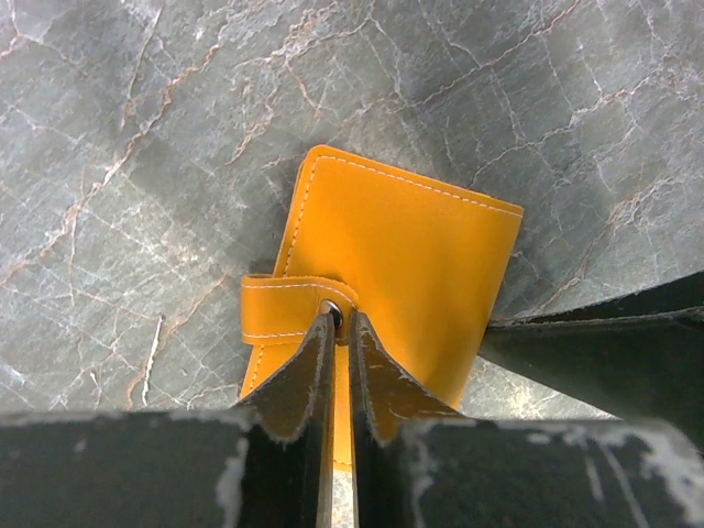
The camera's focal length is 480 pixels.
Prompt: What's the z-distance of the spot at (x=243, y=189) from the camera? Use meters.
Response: Around 0.154 m.

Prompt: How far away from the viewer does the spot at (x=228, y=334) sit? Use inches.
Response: I'd estimate 6.5 in.

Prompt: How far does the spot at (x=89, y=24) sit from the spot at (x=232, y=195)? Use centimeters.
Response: Roughly 6.3 cm.

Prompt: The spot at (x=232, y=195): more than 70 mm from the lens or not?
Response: yes

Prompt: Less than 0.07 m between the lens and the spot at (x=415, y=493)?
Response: yes

